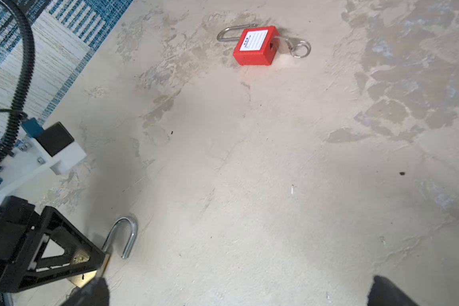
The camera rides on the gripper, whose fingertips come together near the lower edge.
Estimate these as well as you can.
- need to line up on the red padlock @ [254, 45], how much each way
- Right 0.021 meters / up 0.042 meters.
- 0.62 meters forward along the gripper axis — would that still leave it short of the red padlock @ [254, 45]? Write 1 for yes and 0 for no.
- 0
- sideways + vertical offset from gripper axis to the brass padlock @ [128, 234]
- Left 0.125 meters / down 0.142 meters.
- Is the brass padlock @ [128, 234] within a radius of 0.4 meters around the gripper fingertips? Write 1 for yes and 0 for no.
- 1
